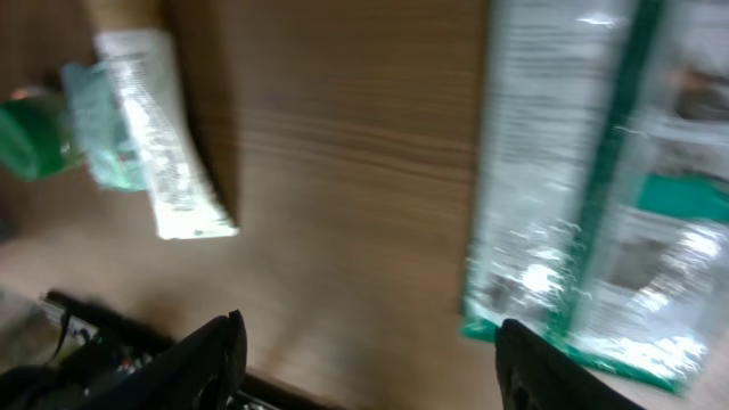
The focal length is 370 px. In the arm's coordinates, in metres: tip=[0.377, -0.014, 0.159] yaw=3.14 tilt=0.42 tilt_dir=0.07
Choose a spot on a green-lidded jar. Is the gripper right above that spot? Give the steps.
Green-lidded jar: at (39, 153)
Spot straight below the gripper: (471, 149)
Gap right in the picture ≈ -0.337 m
Gap up in the picture ≈ -0.025 m
Picture right, in the arm's axes = (cos(yaw), sin(yaw)) = (cos(3.14), sin(3.14)) = (-1.000, 0.002)
Picture up, in the arm's axes = (-sin(yaw), cos(yaw)) = (-0.002, -1.000)
Move = gap right × picture right + gap up × picture up = -0.337 × (-1.000, 0.002) + (-0.025) × (-0.002, -1.000) = (0.337, 0.024) m
New position = tip + move = (0.377, -0.014) + (0.337, 0.024) = (0.714, 0.010) m
Length of the move = √(0.337² + 0.024²) = 0.338 m
Lined up (within 0.02 m)? 0.338 ≥ 0.02, so no
